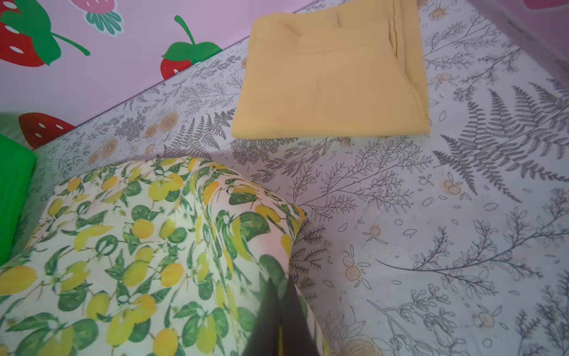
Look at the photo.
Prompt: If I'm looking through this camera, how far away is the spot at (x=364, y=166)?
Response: 222 millimeters, roughly.

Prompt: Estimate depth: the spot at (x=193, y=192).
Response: I'd estimate 239 millimeters.

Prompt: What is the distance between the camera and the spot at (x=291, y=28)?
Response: That's 304 millimeters.

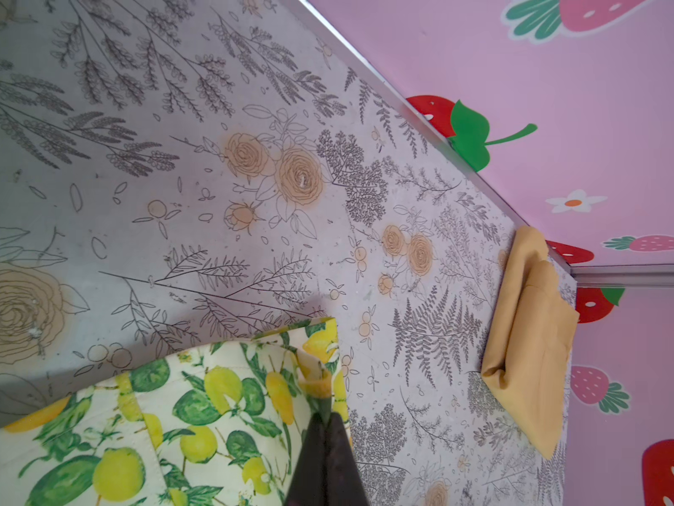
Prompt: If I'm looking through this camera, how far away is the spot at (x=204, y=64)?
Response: 175 millimeters, roughly.

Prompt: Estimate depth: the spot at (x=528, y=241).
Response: I'd estimate 391 millimeters.

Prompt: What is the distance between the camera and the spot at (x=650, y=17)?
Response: That's 195 millimeters.

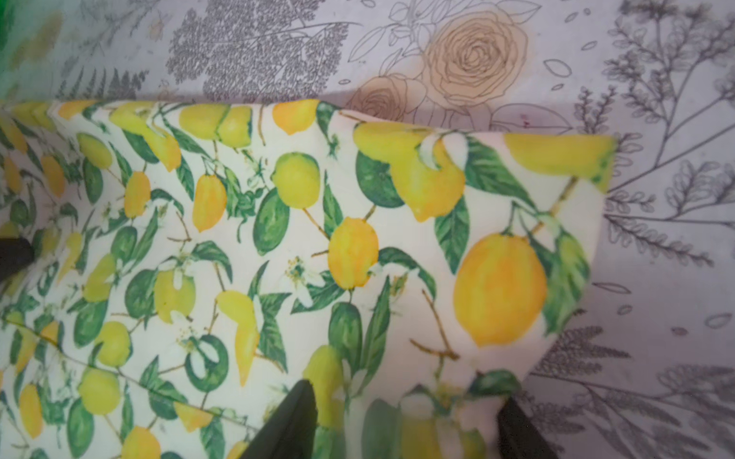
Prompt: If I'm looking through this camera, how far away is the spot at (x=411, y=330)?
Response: 95 millimeters, roughly.

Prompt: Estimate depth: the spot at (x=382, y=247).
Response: I'd estimate 108 millimeters.

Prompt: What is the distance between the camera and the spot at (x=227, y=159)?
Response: That's 145 millimeters.

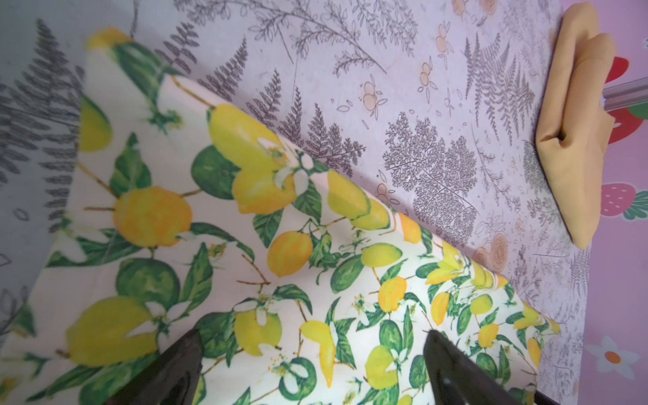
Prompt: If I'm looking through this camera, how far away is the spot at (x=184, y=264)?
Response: 91 millimeters, roughly.

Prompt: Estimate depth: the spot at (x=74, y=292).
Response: I'd estimate 75 millimeters.

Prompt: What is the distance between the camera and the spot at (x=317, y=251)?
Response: That's 127 millimeters.

